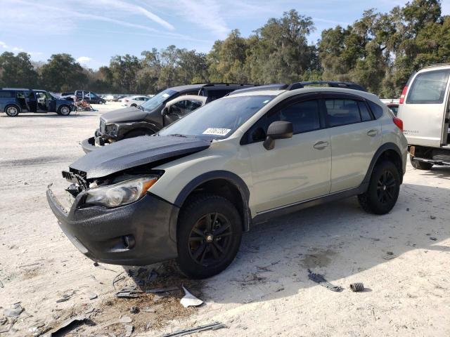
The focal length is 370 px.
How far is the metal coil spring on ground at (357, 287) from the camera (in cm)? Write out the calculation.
Opposite edges: (349, 287), (364, 287)
Actual size ≈ 13.1 cm
Apparent size = 364 - 349 = 15 px
Depth = focal length × actual size / apparent size = 370 × 13.1 / 15 = 323.1 cm
